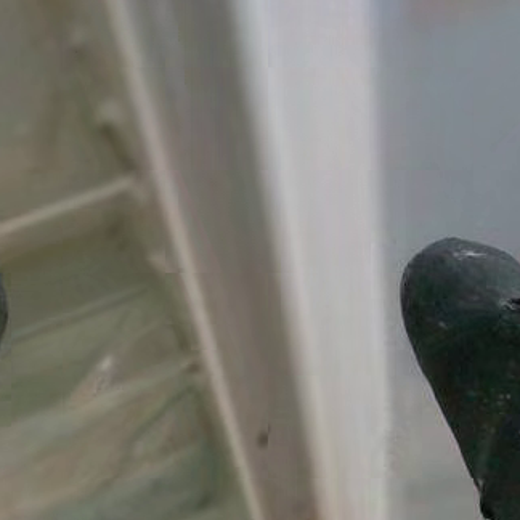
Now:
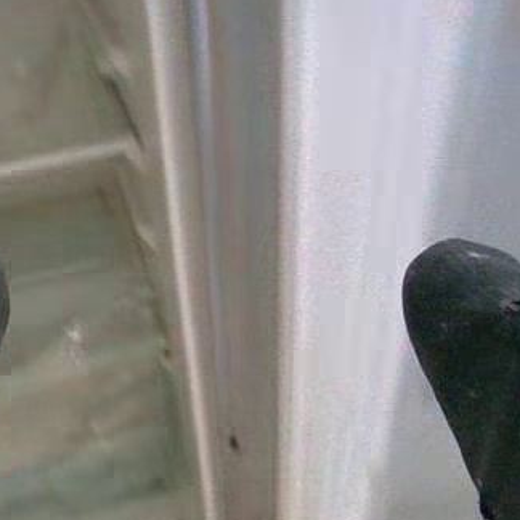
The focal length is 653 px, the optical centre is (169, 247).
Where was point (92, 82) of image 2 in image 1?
[89, 132]
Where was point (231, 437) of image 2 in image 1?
[260, 435]
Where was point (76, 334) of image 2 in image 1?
[108, 365]
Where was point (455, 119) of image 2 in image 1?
[385, 124]
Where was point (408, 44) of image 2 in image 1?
[333, 70]
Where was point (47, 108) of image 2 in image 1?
[52, 161]
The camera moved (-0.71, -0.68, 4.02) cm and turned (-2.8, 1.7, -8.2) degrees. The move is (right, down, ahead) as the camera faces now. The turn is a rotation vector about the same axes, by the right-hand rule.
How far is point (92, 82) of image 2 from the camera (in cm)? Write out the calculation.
In image 1: (89, 132)
Lens distortion: small
With the camera's turn undone = (89, 132) rotated by (2.8, -1.7, 8.2) degrees = (88, 87)
Shift in y = 87 - 82 = 5 px, too small to triangulate
Depth by eye ≈ 49.9 cm
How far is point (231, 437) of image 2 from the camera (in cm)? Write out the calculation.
In image 1: (260, 435)
Lens distortion: small
With the camera's turn undone = (260, 435) rotated by (2.8, -1.7, 8.2) degrees = (214, 410)
Shift in y = 410 - 437 = -27 px
Pixels from centre = 410 - 247 = 163 px
Depth = (focal length · move down - pixels from centre · move ahead) / shift = (653 · (-0.68) - 163 · 4.02) / (-27) = (-444.04 - 655.26) / (-27) = -1099.3 / (-27) = 40.7 cm
